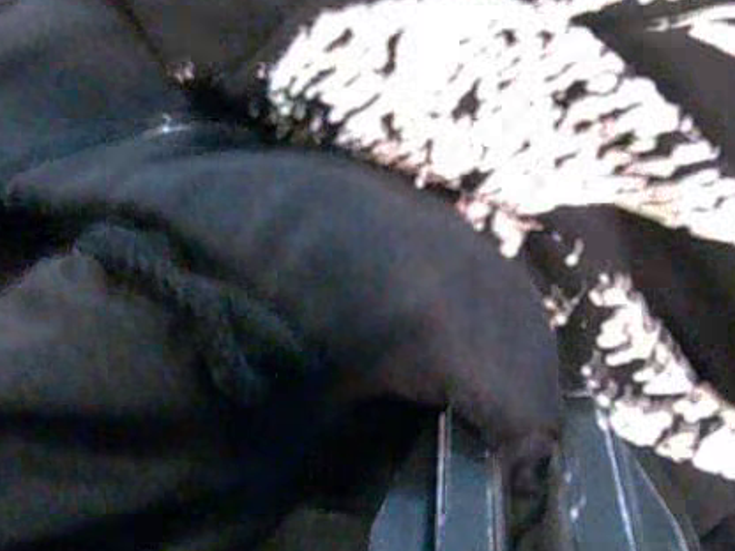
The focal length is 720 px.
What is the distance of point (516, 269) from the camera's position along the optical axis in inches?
3.19

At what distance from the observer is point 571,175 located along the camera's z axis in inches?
3.31

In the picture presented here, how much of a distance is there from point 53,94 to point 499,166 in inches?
2.27

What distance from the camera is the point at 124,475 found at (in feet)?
0.289

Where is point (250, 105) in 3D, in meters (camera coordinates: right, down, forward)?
(-0.014, -0.021, 0.091)

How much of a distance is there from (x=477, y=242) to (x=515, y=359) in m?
0.014

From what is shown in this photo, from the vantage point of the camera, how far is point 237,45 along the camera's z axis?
0.092 m

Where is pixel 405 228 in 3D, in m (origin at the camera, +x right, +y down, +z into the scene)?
(0.004, -0.005, 0.077)

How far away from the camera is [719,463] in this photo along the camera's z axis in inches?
3.39

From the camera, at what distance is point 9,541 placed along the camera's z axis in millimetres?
83

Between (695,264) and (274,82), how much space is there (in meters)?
0.057

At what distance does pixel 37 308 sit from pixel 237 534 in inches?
1.41

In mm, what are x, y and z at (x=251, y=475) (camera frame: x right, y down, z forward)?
(-14, 24, 90)

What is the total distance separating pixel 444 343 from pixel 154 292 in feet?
0.109

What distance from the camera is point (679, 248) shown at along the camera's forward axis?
87mm

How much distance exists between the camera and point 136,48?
0.323 feet

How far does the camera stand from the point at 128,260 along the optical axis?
0.273 feet
